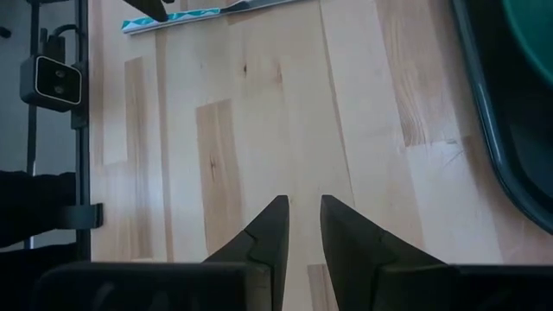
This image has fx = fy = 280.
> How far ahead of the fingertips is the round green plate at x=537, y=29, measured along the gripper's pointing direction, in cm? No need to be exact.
10 centimeters
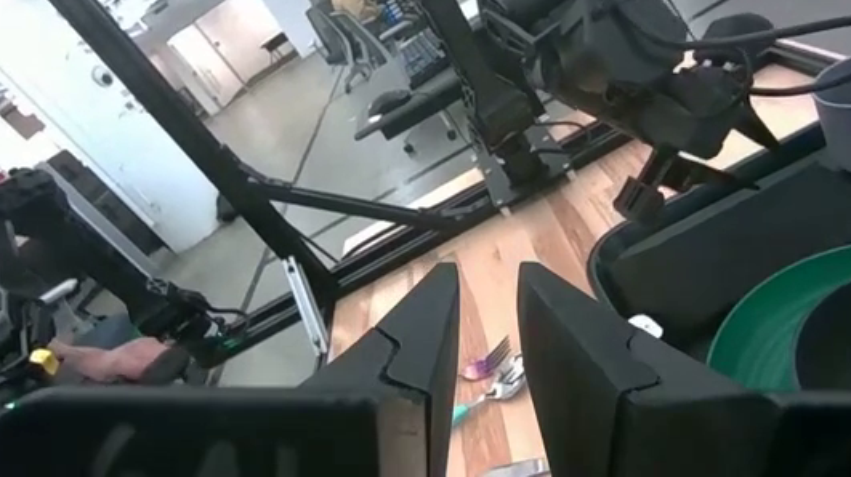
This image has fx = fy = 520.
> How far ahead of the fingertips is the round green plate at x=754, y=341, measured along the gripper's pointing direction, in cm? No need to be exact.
23 centimeters
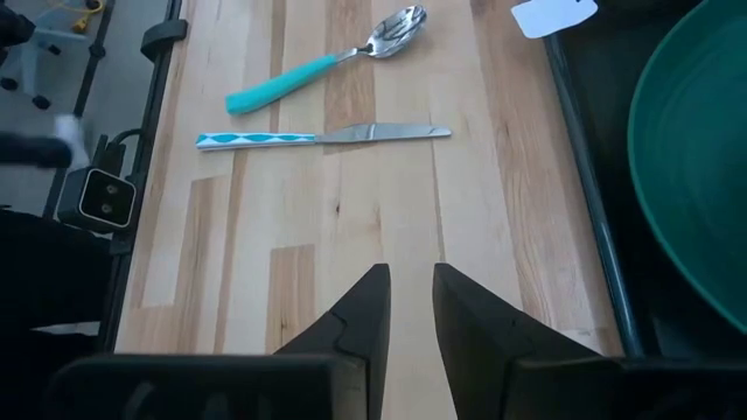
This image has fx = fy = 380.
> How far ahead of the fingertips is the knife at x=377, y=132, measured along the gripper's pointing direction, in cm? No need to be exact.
21 centimeters
